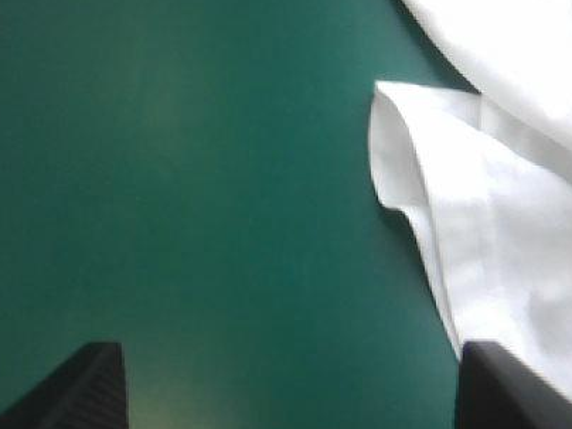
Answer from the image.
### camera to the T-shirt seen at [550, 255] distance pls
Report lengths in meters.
0.284m

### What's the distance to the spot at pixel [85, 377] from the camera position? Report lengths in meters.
0.101m

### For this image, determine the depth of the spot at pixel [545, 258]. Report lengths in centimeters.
28.4cm

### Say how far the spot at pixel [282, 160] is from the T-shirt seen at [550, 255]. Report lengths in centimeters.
12.1cm

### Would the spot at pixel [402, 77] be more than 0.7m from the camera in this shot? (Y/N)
N

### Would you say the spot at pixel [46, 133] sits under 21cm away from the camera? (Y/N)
N

